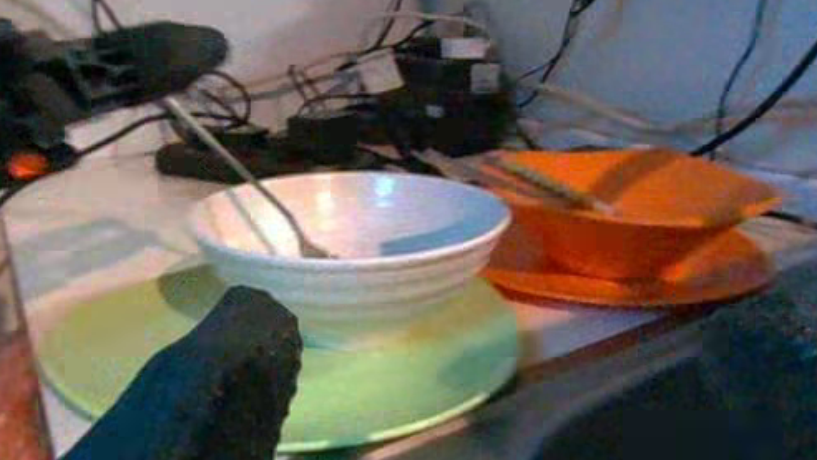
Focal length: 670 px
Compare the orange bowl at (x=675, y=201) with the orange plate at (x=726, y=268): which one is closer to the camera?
orange plate
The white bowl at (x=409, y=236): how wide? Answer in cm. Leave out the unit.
12.9
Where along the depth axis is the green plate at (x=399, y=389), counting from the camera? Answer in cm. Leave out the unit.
30.6
